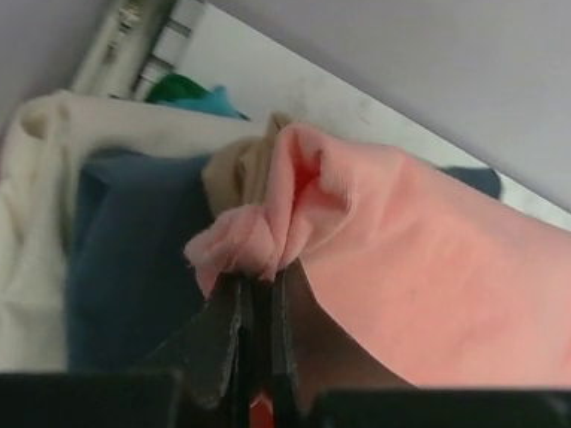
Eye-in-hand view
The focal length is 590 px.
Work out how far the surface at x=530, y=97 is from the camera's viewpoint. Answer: 37.6 centimeters, roughly.
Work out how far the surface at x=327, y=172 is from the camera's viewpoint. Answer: 13.5 centimeters, roughly.
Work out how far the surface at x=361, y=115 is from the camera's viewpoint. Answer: 42.6 centimeters, roughly.
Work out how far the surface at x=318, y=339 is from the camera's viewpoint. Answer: 9.1 centimeters, roughly.
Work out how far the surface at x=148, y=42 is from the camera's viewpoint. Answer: 38.5 centimeters, roughly.
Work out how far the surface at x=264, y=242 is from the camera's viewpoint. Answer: 12.2 centimeters, roughly.
